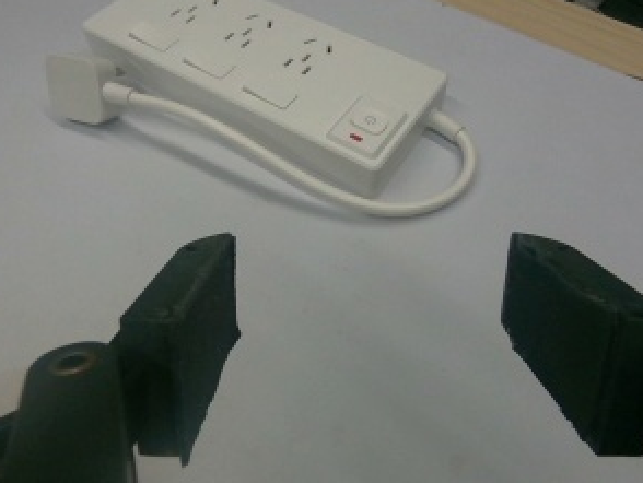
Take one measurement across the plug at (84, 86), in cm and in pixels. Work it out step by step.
Real size ≈ 3.6 cm
Edge pixels: (84, 55), (84, 121)
Size in the image = 121 − 55 = 66 px
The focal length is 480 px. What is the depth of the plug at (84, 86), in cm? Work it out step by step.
Depth = focal length × real size ÷ size in the image = 480 × 3.6 ÷ 66 = 26.2 cm
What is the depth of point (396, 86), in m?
0.264
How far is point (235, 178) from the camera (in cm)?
25.9
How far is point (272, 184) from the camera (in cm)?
25.7
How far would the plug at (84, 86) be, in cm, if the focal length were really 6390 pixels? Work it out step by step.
Depth = focal length × real size ÷ size in the image = 6390 × 3.6 ÷ 66 = 348.5 cm
